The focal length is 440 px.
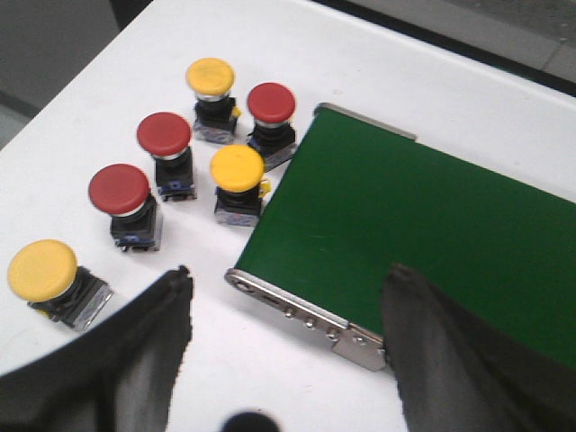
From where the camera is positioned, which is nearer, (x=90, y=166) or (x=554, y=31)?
(x=90, y=166)

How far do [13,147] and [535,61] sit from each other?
509 millimetres

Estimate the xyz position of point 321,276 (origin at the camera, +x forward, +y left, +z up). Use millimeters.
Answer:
(276, -21, -50)

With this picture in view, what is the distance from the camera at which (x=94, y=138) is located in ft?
1.307

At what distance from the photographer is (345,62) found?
463 mm

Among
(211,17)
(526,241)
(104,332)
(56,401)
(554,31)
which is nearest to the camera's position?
(56,401)

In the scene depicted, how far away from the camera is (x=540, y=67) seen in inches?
18.23

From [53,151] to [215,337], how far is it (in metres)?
0.218

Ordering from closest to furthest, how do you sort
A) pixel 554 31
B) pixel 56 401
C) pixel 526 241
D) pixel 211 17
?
pixel 56 401, pixel 526 241, pixel 554 31, pixel 211 17

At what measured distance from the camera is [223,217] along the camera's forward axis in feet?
1.156

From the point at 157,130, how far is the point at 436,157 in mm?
204

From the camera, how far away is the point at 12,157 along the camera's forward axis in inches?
15.05

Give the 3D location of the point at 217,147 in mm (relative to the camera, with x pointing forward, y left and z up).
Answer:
(402, 65, 45)

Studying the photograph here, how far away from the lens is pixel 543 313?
0.274m

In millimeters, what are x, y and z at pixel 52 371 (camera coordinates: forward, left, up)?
(68, 36, -27)

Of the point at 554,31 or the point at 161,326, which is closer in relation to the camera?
the point at 161,326

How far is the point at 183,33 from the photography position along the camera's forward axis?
0.472m

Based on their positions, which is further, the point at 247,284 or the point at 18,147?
the point at 18,147

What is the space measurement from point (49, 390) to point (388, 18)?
51.4 cm

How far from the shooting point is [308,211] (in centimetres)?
29.8

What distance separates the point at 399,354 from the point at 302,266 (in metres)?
0.171

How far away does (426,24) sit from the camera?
48.3 cm

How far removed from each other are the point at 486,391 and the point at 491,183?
0.908ft
